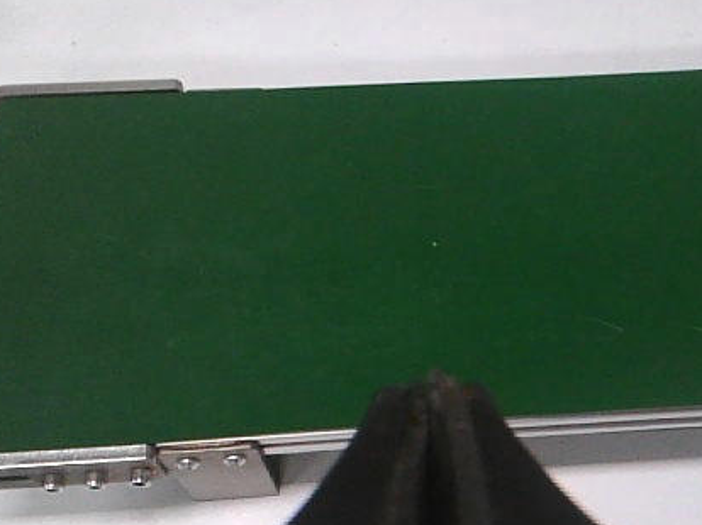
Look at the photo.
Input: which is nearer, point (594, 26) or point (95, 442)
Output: point (95, 442)
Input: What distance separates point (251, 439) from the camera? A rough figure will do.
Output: 287 mm
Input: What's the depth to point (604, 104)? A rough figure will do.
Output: 344 mm
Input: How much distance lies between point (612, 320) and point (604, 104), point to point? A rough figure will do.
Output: 100 mm
